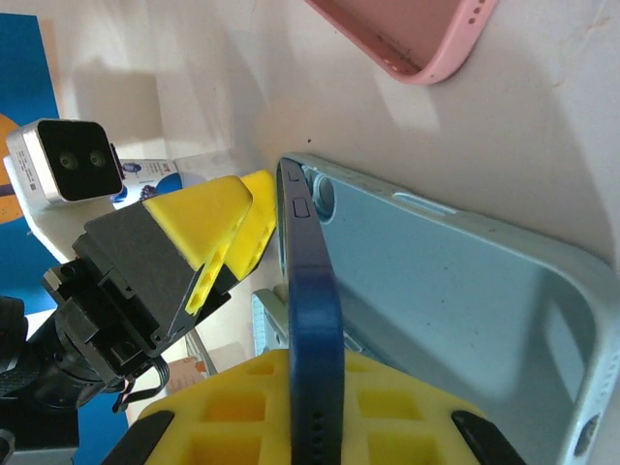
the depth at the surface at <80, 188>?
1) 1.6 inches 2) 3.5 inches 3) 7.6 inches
3
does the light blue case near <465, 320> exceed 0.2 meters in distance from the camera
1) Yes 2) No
2
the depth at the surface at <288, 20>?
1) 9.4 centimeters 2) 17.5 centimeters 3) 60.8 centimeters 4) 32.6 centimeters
2
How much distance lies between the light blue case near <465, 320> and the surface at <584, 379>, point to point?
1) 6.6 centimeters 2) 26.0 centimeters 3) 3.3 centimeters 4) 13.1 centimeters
3
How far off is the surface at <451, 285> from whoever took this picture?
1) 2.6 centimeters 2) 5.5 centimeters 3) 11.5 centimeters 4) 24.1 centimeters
3
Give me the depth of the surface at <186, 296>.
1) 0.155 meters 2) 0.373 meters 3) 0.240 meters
1
